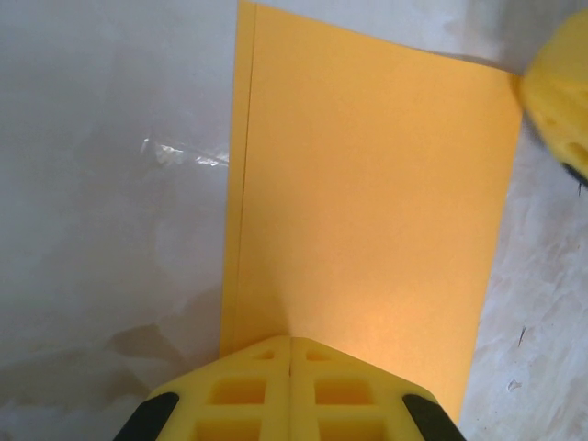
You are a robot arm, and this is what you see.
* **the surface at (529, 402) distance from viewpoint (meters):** 0.187
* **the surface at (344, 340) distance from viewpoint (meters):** 0.104
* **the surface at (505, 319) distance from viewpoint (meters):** 0.150
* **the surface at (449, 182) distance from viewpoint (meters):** 0.109
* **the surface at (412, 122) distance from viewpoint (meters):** 0.095
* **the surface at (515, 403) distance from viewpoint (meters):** 0.178
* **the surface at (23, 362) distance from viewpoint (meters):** 0.063
